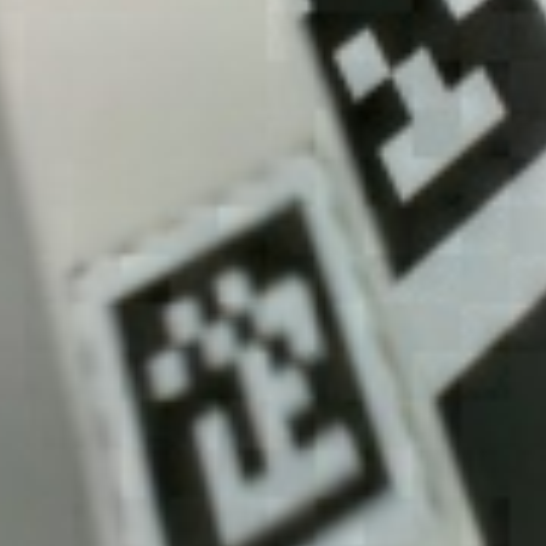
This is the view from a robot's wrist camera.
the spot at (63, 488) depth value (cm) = 11.7
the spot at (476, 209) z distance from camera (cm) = 12.9
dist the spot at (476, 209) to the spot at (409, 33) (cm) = 2.0
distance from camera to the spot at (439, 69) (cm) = 13.8
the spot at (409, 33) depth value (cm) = 14.0
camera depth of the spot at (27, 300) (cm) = 12.6
